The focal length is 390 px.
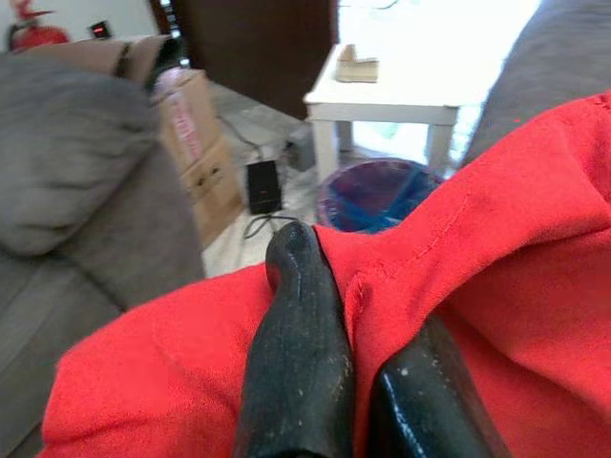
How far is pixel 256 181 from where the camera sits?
1173 mm

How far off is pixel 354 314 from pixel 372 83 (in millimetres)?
942

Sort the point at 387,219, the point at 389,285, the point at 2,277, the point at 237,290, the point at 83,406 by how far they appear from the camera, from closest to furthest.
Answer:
the point at 389,285 < the point at 83,406 < the point at 237,290 < the point at 2,277 < the point at 387,219

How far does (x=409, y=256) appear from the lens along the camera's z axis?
66mm

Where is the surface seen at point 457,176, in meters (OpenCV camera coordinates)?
(0.028, -0.010, 0.074)

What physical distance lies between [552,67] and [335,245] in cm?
51.6

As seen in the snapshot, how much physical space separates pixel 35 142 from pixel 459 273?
571mm

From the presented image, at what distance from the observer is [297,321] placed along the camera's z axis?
0.060 meters

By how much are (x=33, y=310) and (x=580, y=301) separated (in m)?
0.613

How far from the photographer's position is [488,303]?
75 mm

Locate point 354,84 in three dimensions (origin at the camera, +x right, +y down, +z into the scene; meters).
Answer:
(0.108, -0.346, 0.926)

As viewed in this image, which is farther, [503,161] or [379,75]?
[379,75]

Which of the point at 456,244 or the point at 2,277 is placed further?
the point at 2,277

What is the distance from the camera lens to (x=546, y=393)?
0.079 metres

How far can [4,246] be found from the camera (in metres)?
0.499

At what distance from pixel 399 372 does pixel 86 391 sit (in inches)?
2.77

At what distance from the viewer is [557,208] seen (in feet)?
0.203

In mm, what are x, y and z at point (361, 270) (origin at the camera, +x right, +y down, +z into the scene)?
(9, 7, 67)

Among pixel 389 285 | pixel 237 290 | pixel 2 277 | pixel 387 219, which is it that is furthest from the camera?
pixel 387 219

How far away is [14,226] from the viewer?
47.2 centimetres

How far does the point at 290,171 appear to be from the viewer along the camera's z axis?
4.099 ft

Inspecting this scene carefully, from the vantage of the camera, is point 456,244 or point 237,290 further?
point 237,290

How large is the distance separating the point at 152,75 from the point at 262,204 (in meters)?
0.475
